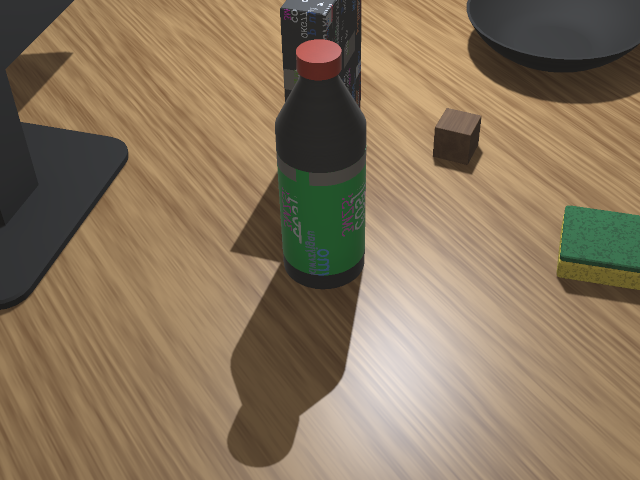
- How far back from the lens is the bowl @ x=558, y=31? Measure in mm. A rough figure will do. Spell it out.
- Nine hundred eighty-seven millimetres
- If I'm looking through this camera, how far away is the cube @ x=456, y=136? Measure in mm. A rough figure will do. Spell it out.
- Eight hundred twelve millimetres
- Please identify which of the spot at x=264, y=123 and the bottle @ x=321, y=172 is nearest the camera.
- The bottle @ x=321, y=172
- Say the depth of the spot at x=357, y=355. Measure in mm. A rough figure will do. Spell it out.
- Six hundred sixty-seven millimetres
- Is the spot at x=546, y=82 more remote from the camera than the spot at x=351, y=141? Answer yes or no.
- Yes
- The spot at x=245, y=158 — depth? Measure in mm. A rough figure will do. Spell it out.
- Eight hundred forty-two millimetres
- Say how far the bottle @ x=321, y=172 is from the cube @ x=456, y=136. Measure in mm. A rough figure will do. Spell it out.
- Two hundred thirteen millimetres
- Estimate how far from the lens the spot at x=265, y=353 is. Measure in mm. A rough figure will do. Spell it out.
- Six hundred seventy millimetres
